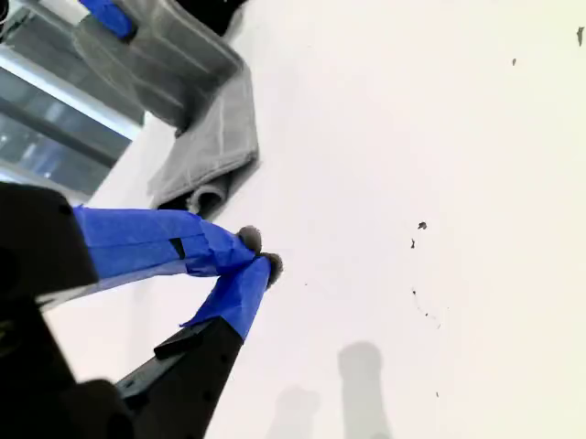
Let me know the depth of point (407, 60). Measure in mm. Estimated at 235 mm.
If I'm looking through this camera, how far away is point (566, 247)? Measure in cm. Its depth is about 13 cm.
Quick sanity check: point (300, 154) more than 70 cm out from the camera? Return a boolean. False
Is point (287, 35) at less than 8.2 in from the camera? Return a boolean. False
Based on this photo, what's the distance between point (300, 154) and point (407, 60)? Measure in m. Looks like 0.09 m.
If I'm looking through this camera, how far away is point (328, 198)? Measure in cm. Looks like 23 cm.
